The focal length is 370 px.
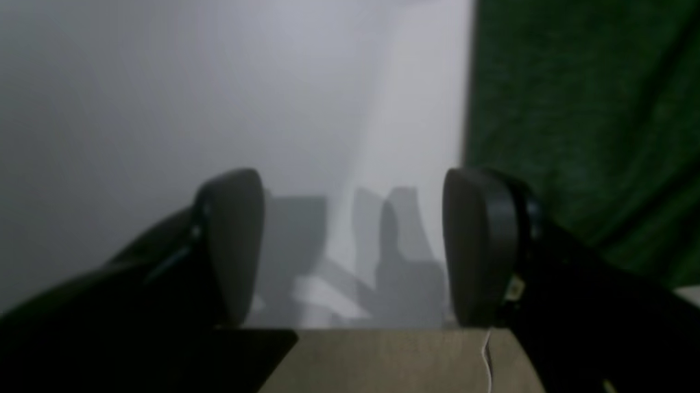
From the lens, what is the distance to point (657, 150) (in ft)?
0.480

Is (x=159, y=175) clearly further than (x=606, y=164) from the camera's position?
Yes

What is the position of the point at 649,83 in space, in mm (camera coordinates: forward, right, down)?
(142, 116, -44)

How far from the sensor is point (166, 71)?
0.195m

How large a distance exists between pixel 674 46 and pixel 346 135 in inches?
5.25

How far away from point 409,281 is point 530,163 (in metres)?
0.082

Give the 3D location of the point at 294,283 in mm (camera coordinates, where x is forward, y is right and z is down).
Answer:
(209, -31, 50)

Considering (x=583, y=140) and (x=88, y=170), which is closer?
(x=583, y=140)

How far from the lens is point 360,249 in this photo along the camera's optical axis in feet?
0.637

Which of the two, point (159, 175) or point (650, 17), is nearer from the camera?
point (650, 17)

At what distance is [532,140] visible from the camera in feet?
0.519

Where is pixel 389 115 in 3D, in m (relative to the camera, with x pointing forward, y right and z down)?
(0.173, 0.018, -0.037)

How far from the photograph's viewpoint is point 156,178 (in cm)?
21.4

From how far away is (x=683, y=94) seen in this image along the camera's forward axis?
0.139 metres

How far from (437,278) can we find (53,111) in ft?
0.765

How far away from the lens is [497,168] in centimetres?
16.5

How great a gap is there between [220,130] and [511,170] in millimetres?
144

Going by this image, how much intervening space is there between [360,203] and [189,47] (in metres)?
0.114

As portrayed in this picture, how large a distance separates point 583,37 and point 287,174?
5.54 inches

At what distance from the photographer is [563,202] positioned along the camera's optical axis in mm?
160

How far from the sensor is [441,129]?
169 millimetres
